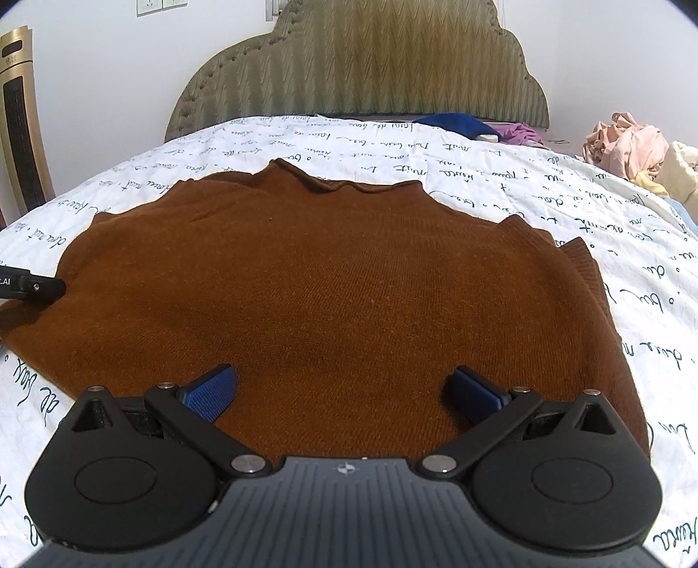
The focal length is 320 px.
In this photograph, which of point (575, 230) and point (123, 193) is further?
point (123, 193)

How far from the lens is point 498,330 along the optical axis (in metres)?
0.158

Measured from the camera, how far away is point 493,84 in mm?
1303

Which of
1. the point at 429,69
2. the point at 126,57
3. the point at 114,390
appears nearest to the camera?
the point at 114,390

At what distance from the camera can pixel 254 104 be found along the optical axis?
92.8 centimetres

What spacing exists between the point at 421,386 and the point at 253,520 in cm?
10.8

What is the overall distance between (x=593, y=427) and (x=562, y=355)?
8.0 centimetres

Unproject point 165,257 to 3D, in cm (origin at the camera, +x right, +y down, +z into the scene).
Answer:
(-12.5, -2.5, 20.2)

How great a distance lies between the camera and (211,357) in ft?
0.490

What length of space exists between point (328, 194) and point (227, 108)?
2.820 feet

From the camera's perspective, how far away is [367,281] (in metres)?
0.190

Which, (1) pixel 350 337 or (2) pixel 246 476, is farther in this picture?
(1) pixel 350 337

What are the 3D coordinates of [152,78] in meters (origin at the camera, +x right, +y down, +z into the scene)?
(-0.623, -0.692, 0.738)

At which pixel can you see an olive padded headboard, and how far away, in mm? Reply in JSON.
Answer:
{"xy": [358, 74], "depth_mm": 1020}

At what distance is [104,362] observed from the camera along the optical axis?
0.137 m

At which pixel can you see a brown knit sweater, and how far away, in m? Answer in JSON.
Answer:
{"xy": [340, 279], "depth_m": 0.190}

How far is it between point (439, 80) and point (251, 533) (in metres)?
1.559

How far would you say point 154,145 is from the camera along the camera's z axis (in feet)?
2.871

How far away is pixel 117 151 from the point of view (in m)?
0.813
